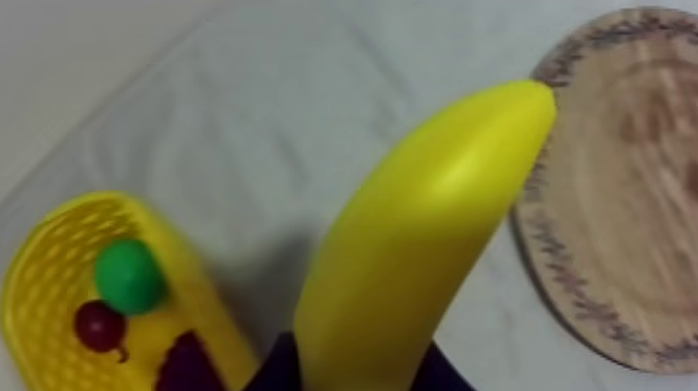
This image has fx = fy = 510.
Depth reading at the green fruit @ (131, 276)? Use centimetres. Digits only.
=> 39.1
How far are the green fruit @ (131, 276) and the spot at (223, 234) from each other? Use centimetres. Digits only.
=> 9.8
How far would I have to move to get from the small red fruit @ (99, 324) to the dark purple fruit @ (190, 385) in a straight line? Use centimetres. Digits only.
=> 10.8
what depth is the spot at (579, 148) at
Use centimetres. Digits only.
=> 39.0
